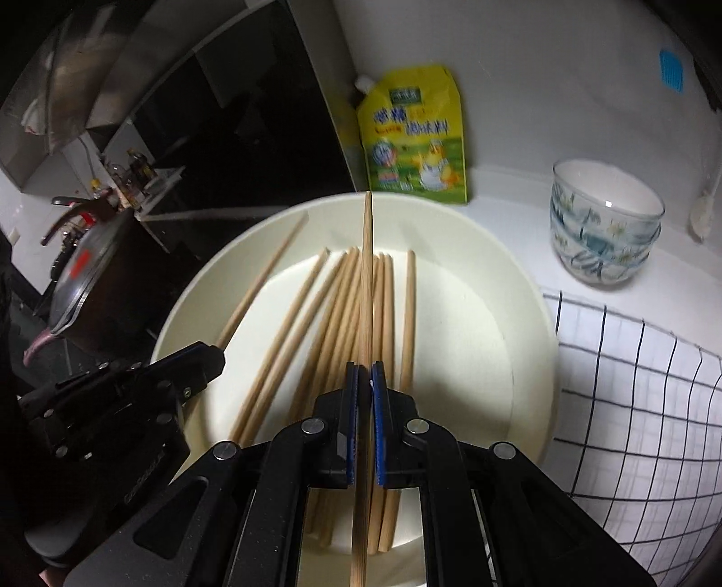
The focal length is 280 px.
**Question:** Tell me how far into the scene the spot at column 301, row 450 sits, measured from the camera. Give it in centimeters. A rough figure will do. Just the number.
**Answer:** 7

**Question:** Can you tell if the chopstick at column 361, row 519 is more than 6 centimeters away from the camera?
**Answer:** Yes.

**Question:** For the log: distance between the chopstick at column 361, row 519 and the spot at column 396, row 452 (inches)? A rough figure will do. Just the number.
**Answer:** 2

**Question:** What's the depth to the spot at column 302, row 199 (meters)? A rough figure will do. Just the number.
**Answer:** 0.36

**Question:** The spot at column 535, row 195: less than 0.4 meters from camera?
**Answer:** Yes.

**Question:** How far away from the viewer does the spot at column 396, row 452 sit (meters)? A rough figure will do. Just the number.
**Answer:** 0.07

